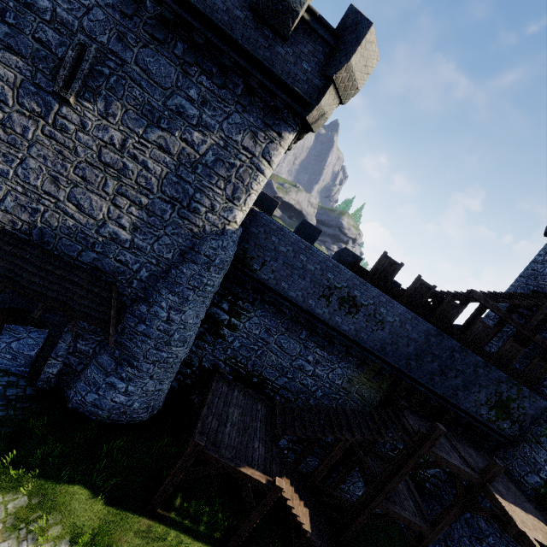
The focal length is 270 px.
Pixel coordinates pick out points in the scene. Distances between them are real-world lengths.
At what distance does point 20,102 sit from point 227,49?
6.54 m

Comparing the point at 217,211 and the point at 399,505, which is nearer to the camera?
the point at 217,211

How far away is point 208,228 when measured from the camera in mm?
10273

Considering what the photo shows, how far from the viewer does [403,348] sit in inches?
515

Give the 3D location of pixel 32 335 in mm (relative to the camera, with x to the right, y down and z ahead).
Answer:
(-11180, 2869, 12664)

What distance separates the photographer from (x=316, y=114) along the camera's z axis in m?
9.26

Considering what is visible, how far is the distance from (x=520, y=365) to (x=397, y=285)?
8.42 meters

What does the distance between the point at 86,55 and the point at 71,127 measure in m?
2.12

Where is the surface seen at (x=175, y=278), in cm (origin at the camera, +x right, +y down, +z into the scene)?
(-373, 18, 1041)

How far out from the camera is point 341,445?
35.4 feet

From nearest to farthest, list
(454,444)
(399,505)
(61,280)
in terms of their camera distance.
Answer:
(61,280)
(399,505)
(454,444)

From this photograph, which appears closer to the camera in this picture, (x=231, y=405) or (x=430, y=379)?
(x=231, y=405)

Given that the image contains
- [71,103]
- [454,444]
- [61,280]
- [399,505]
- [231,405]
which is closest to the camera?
[71,103]

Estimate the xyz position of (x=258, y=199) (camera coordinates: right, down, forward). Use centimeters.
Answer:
(-87, -428, 1584)

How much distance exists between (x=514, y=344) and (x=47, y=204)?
21.5m

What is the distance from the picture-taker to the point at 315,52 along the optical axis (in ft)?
28.5

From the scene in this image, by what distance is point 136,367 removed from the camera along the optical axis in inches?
419

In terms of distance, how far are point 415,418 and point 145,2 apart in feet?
61.9

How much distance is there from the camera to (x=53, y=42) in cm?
808

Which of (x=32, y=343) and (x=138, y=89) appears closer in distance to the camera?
(x=138, y=89)

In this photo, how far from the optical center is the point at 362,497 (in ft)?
37.1

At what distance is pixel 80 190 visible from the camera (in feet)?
30.5

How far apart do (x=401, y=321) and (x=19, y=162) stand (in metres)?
15.8
